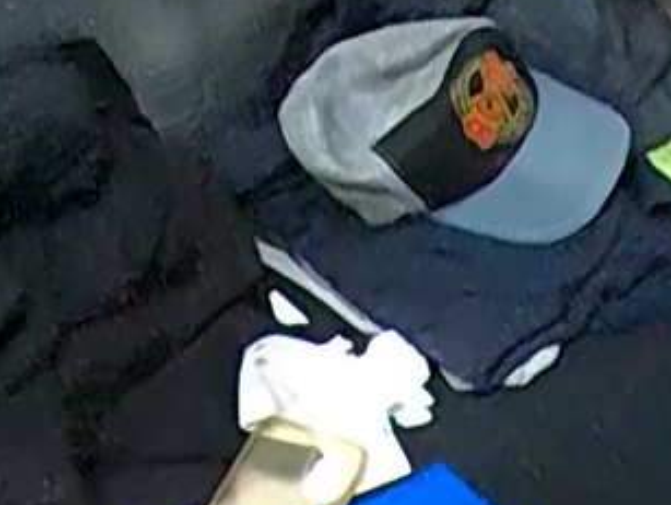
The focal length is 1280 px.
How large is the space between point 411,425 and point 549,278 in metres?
0.148

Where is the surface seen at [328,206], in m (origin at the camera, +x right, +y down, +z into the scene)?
(-0.005, -0.033, 0.927)

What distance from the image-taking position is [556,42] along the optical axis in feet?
3.296

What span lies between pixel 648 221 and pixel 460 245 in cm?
13.8

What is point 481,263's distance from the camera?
35.92 inches

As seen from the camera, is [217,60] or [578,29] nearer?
[217,60]

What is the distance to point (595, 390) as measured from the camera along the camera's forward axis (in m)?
0.877

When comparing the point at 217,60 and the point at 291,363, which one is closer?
the point at 291,363

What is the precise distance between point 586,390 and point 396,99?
259mm

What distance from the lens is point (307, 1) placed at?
95.1cm

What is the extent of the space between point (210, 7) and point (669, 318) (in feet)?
1.271

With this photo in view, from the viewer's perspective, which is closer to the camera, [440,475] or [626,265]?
[440,475]

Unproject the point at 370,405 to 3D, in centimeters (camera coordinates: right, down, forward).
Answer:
(2.3, 10.1, 84.3)

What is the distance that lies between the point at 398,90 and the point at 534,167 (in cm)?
12.3

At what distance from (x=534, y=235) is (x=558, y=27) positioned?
0.677ft

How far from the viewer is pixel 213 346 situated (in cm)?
90.5

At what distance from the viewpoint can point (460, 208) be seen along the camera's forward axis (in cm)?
91.0

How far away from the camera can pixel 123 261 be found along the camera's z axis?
0.795 m

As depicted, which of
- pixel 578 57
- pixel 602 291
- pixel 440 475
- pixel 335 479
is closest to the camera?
pixel 440 475

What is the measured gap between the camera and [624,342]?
89.2cm

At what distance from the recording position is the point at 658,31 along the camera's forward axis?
104.2cm

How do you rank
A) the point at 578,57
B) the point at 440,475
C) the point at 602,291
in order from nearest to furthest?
the point at 440,475, the point at 602,291, the point at 578,57

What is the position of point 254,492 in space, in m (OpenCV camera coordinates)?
(-0.051, 0.153, 0.809)
